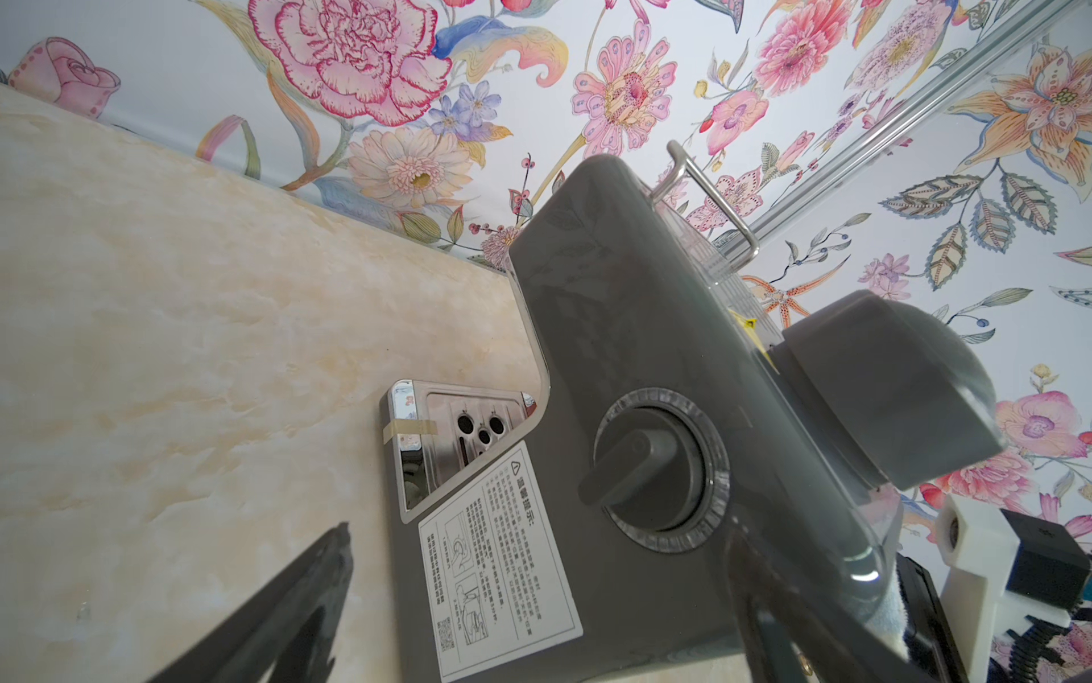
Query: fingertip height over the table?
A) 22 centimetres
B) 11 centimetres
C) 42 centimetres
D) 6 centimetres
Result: A
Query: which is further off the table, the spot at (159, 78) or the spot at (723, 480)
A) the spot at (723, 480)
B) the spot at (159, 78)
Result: A
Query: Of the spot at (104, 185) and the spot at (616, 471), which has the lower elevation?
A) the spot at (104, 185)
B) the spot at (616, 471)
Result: A
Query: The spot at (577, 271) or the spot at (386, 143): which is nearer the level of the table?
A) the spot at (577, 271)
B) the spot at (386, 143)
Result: B
